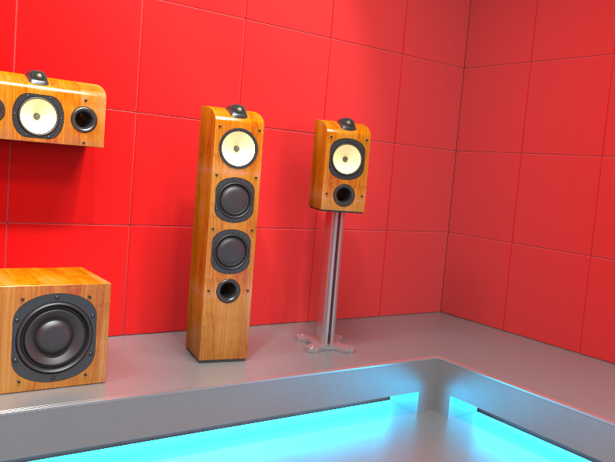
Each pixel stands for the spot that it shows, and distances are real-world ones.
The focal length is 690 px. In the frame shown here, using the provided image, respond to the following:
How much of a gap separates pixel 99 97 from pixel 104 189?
0.45m

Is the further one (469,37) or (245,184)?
(469,37)

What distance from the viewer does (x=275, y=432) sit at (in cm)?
279

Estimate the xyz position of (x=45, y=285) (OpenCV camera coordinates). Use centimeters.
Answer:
(-87, 18, 234)

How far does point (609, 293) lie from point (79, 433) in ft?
8.11

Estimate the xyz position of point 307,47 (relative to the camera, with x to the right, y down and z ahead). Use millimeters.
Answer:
(1, -935, 3505)

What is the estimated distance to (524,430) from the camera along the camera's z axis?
118 inches

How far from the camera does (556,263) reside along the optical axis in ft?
11.7

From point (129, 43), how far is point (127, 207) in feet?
2.33

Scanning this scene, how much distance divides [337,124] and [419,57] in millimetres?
1114

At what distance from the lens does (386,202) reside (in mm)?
3916

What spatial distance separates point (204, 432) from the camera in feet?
9.01

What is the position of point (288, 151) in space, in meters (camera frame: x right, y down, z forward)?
(-0.10, -0.41, 3.51)

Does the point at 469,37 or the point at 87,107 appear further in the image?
the point at 469,37

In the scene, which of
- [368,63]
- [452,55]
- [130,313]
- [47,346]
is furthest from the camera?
[452,55]

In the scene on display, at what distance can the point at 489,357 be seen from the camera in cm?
324

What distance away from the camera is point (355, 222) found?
381cm

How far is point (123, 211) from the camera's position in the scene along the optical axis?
308 cm

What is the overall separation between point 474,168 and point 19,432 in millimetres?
2836

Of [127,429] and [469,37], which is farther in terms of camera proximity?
[469,37]

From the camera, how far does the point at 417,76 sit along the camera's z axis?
12.9 feet

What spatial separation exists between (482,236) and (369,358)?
1.30m

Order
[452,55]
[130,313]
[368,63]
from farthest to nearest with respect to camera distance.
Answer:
[452,55] → [368,63] → [130,313]
